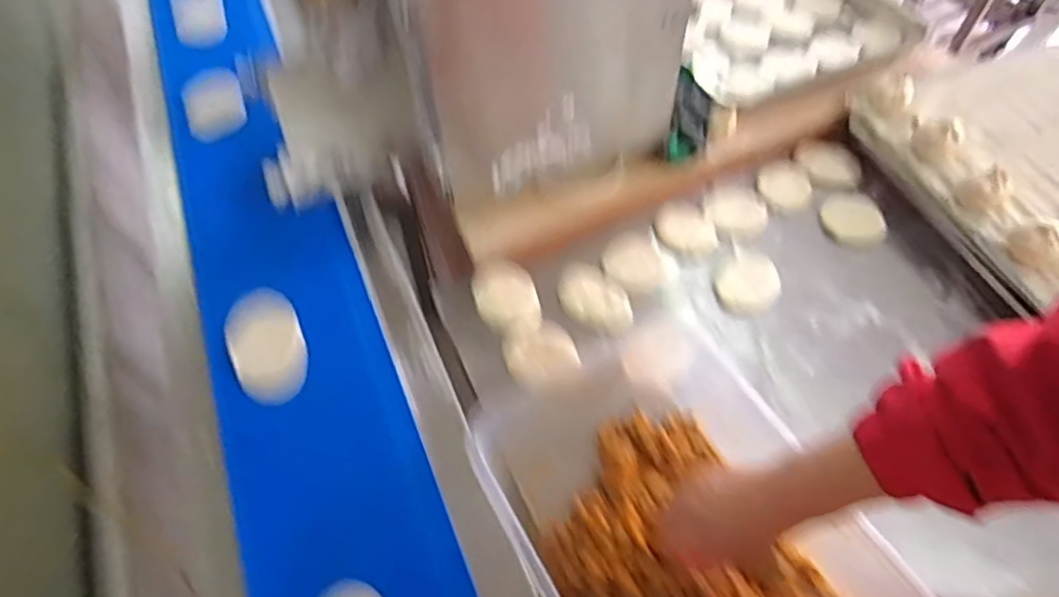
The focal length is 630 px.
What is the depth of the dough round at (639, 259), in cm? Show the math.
Edges: (601, 262), (667, 262)
Real size ~ 9.3 cm
Apparent size = 667 - 601 = 66 px
Depth = focal length * real size / apparent size = 630 * 9.3 / 66 = 88.8 cm
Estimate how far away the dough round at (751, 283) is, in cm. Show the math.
Edges: (713, 285), (781, 285)
Real size ~ 9.5 cm
Apparent size = 781 - 713 = 68 px
Depth = focal length * real size / apparent size = 630 * 9.5 / 68 = 88.0 cm
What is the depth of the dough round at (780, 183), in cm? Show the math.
Edges: (756, 186), (812, 186)
Real size ~ 8.3 cm
Apparent size = 812 - 756 = 56 px
Depth = focal length * real size / apparent size = 630 * 8.3 / 56 = 93.4 cm
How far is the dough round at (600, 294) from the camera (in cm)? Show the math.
Edges: (562, 271), (630, 326)
Real size ~ 11.7 cm
Apparent size = sqrt((630 - 562)**2 + (326 - 271)**2) = 87 px
Depth = focal length * real size / apparent size = 630 * 11.7 / 87 = 84.7 cm
